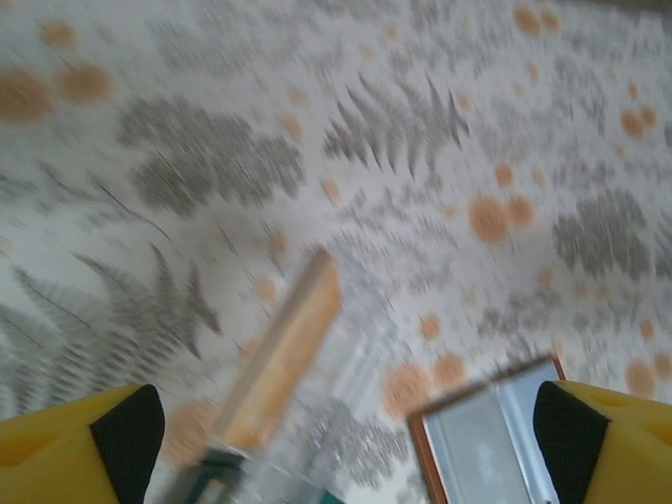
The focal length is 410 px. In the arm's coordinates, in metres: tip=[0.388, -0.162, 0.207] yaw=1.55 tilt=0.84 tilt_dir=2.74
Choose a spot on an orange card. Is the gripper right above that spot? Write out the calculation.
Orange card: pixel (281, 357)
Spot straight below the gripper: (267, 394)
Gap right in the image ≈ 0.006 m
Gap up in the image ≈ 0.015 m
Image right, in the arm's axes = (cos(yaw), sin(yaw)) = (cos(1.55), sin(1.55)) = (0.021, 1.000)
Image up, in the arm's axes = (-sin(yaw), cos(yaw)) = (-1.000, 0.021)
Move = gap right * image right + gap up * image up = 0.006 * (0.021, 1.000) + 0.015 * (-1.000, 0.021) = (-0.015, 0.006) m
New position = tip + move = (0.388, -0.162) + (-0.015, 0.006) = (0.373, -0.156) m
Length of the move = sqrt((-0.015)^2 + 0.006^2) = 0.016 m
Lined up (within 0.02 m)? 0.016 < 0.02, so yes
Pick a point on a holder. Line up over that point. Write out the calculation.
Holder: pixel (488, 441)
Spot straight below the gripper: (267, 394)
Gap right in the image ≈ 0.188 m
Gap up in the image ≈ -0.039 m
Image right, in the arm's axes = (cos(yaw), sin(yaw)) = (cos(1.55), sin(1.55)) = (0.021, 1.000)
Image up, in the arm's axes = (-sin(yaw), cos(yaw)) = (-1.000, 0.021)
Move = gap right * image right + gap up * image up = 0.188 * (0.021, 1.000) + (-0.039) * (-1.000, 0.021) = (0.043, 0.187) m
New position = tip + move = (0.388, -0.162) + (0.043, 0.187) = (0.431, 0.025) m
Length of the move = sqrt(0.043^2 + 0.187^2) = 0.192 m
Lined up before the move (within 0.02 m)? 0.192 >= 0.02, so no
